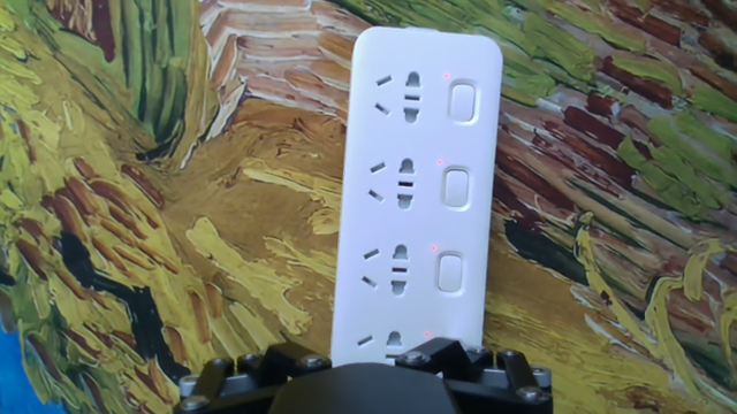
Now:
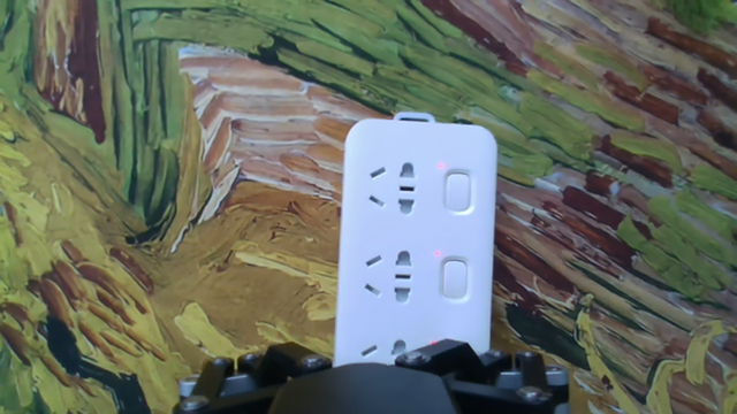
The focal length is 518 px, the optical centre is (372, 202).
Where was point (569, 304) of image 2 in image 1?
[569, 221]
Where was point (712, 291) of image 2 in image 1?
[710, 210]
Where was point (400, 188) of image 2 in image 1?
[405, 96]
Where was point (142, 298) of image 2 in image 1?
[153, 213]
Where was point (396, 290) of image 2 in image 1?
[399, 196]
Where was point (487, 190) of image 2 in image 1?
[491, 101]
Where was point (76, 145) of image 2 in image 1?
[86, 63]
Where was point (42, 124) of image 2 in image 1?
[52, 43]
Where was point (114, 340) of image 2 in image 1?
[127, 255]
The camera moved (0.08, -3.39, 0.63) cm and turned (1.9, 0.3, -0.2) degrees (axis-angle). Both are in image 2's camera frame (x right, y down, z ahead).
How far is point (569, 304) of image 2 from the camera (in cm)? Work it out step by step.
In image 1: (569, 221)
Lens distortion: small
Corrected for the turn = (569, 221) rotated by (-1.9, -0.3, 0.2) degrees = (566, 239)
Disparity in y = 239 - 304 = -65 px
Pixels from centre = 239 - 202 = 37 px
Depth = (focal length * move down - pixels from centre * move ahead) / disparity = (518 * (-3.39) - 37 * 0.63) / (-65) = (-1756.02 - 23.31) / (-65) = -1779.33 / (-65) = 27.4 cm
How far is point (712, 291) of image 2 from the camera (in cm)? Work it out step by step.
In image 1: (710, 210)
Lens distortion: small
Corrected for the turn = (710, 210) rotated by (-1.9, -0.3, 0.2) degrees = (706, 228)
Disparity in y = 228 - 291 = -63 px
Pixels from centre = 228 - 202 = 26 px
Depth = (focal length * move down - pixels from centre * move ahead) / disparity = (518 * (-3.39) - 26 * 0.63) / (-63) = (-1756.02 - 16.38) / (-63) = -1772.4 / (-63) = 28.1 cm
